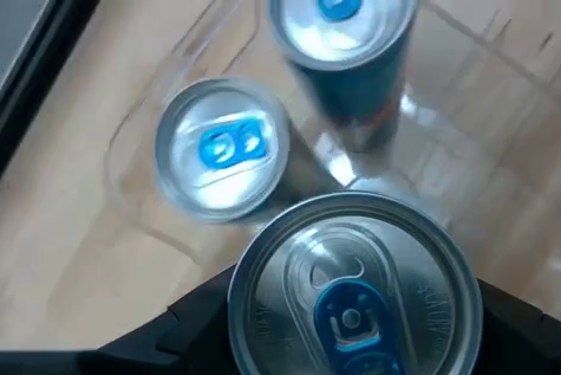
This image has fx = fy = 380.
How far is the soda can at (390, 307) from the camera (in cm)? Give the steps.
Physical size ≈ 5.2 cm
Edges: (228, 307), (481, 307)
Size in the image = 481 - 228 = 253 px
Distance from the camera = focal length · physical size / size in the image = 380 · 5.2 / 253 = 7.8 cm
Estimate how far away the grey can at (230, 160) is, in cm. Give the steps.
Physical size ≈ 5.2 cm
Edges: (172, 202), (288, 119)
Size in the image = √((288 - 172)² + (202 - 119)²) = 143 px
Distance from the camera = focal length · physical size / size in the image = 380 · 5.2 / 143 = 13.8 cm
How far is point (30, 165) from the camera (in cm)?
31.1
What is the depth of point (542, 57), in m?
0.246
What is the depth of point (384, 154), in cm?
26.2
